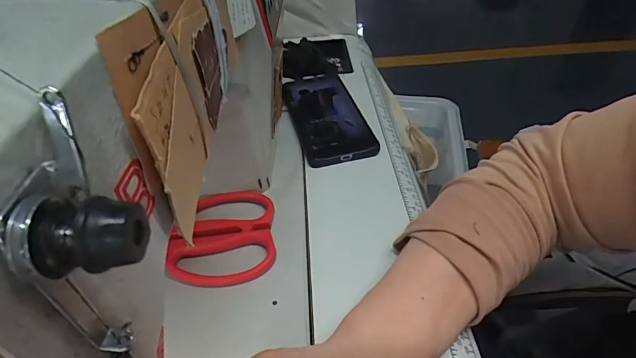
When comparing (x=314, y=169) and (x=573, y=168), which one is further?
(x=314, y=169)

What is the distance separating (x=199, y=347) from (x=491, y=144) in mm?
827

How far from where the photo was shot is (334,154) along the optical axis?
405 millimetres

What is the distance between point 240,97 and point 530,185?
0.732 feet

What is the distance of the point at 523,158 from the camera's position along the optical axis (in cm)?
30.2

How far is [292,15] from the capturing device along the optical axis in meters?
0.632

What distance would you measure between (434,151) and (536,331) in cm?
29.5

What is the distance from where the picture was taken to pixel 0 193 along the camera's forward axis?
7.5cm

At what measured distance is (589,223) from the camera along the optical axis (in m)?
0.272

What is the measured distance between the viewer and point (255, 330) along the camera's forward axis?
28.0 centimetres

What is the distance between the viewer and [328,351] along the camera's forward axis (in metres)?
0.219

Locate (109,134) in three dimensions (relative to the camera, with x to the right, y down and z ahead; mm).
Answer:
(-58, -12, 111)

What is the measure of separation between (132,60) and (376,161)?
313 millimetres

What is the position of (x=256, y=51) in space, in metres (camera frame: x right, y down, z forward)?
(-0.045, -0.093, 0.290)

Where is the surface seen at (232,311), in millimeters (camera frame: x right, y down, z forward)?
(-63, 97, 291)

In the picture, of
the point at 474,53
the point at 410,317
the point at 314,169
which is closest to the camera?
the point at 410,317

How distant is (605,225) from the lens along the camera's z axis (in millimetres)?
265

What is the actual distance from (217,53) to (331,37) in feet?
1.584

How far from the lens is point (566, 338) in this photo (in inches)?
15.50

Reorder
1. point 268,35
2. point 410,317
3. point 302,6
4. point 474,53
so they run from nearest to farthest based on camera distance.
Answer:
point 410,317
point 268,35
point 302,6
point 474,53

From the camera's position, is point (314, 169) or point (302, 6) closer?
point (314, 169)

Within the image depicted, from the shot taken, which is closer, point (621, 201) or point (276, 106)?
point (621, 201)

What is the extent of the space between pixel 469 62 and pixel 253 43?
221.2 centimetres
